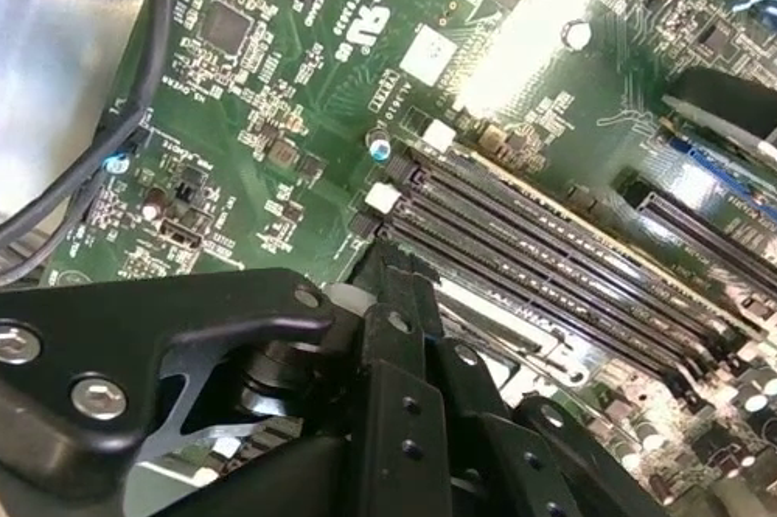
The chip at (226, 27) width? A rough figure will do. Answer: 1 cm
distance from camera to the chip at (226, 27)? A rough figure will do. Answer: 17 cm
